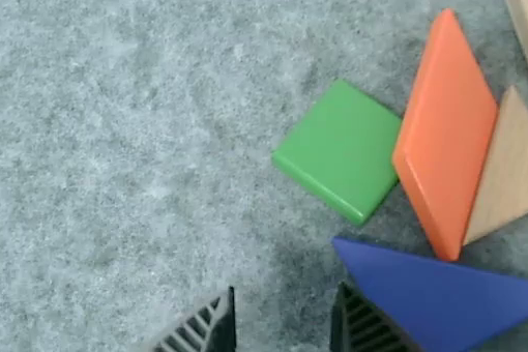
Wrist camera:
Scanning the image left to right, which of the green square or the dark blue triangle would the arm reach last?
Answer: the dark blue triangle
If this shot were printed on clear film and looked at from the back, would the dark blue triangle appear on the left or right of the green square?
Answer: left
